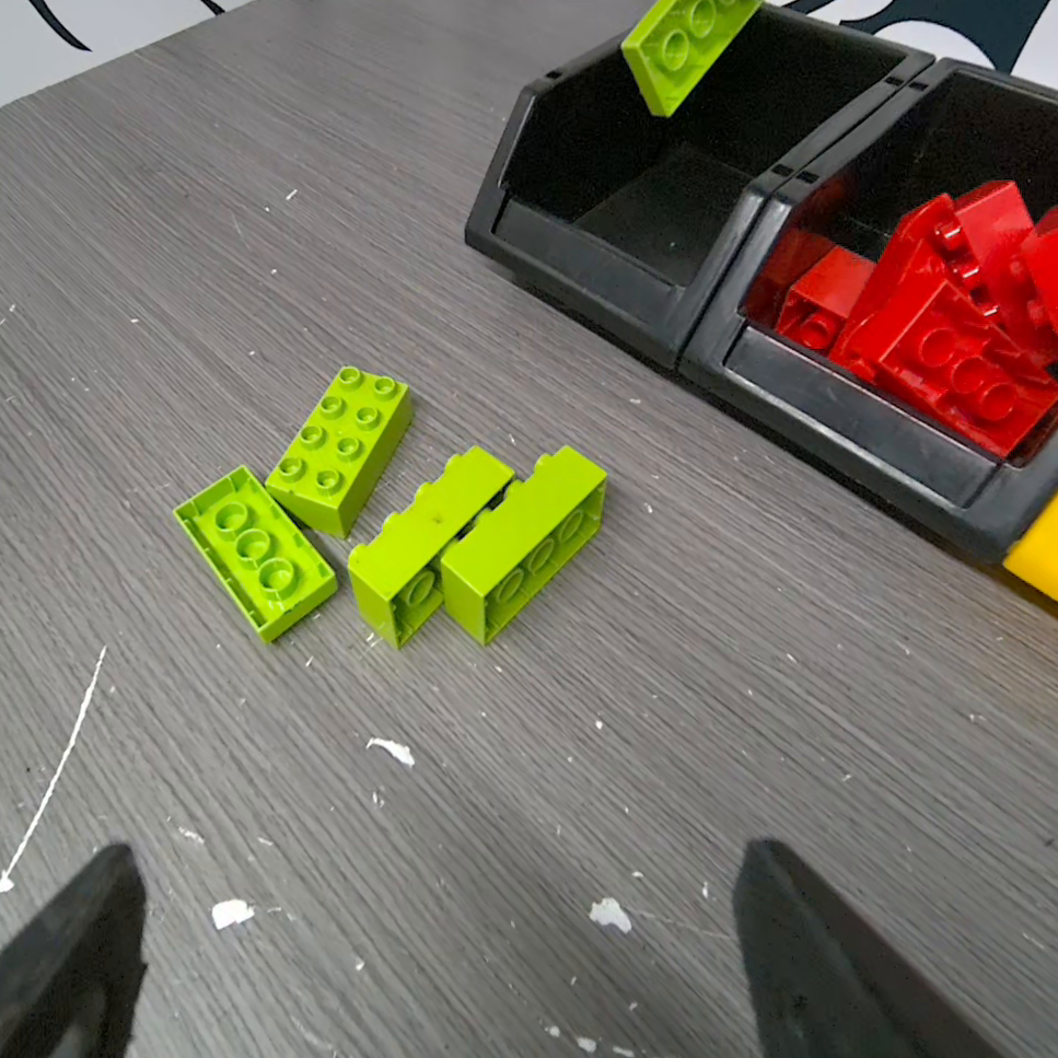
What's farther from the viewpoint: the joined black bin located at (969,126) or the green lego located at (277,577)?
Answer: joined black bin
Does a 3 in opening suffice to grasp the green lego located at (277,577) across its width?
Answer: Yes.
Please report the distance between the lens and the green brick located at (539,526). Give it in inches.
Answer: 9.6
